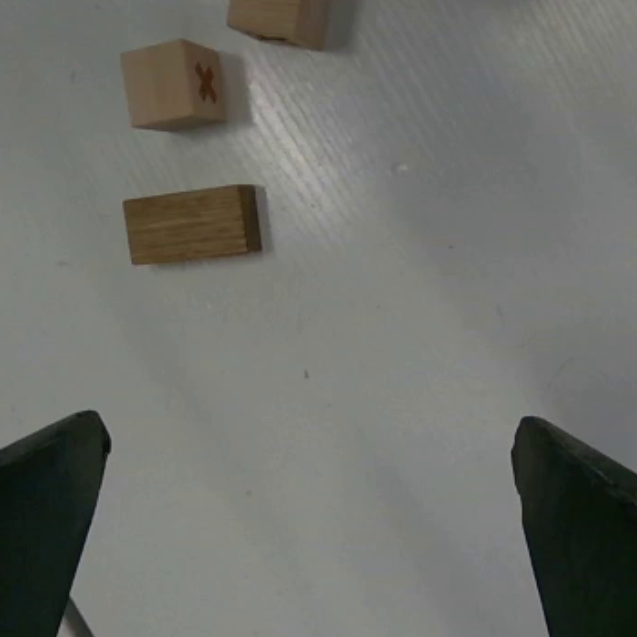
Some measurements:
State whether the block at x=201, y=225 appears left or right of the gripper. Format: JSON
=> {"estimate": "left"}
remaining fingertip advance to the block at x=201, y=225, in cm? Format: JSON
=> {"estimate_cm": 15.6}
